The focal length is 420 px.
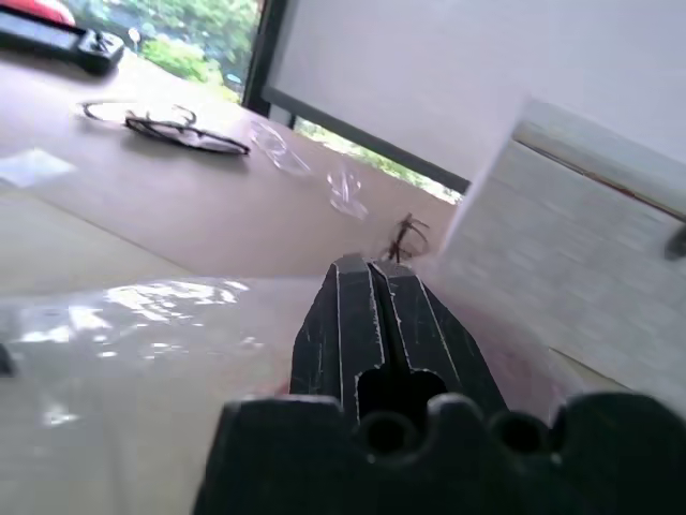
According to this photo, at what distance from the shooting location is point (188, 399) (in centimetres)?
21.6

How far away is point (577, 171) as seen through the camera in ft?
0.883

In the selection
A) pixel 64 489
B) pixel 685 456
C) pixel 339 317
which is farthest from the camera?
pixel 64 489

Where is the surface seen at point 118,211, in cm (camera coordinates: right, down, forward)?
(-17.8, -3.6, 34.0)

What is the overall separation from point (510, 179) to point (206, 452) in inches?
9.69

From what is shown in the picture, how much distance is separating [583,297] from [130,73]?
24.52 inches

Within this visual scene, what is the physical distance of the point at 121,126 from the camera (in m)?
0.459

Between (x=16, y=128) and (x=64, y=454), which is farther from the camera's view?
(x=16, y=128)

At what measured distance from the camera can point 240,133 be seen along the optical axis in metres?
0.540

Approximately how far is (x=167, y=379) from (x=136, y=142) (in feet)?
1.022

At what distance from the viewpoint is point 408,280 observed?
8.3cm

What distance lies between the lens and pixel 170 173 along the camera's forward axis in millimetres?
415

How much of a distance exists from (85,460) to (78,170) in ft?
0.911

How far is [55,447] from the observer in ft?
0.598

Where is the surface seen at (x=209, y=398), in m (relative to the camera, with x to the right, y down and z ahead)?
(-0.067, 0.074, 0.220)

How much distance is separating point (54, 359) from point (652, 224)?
1.167 feet

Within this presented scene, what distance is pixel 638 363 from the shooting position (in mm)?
305

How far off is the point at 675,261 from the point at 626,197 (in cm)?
5.4

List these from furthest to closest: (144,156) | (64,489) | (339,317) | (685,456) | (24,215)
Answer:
(144,156), (24,215), (64,489), (339,317), (685,456)

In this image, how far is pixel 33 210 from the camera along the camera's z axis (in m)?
0.308

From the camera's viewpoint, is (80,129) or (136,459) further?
(80,129)

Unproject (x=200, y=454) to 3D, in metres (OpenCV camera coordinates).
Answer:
(-0.065, 0.094, 0.198)

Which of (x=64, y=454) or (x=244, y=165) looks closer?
(x=64, y=454)
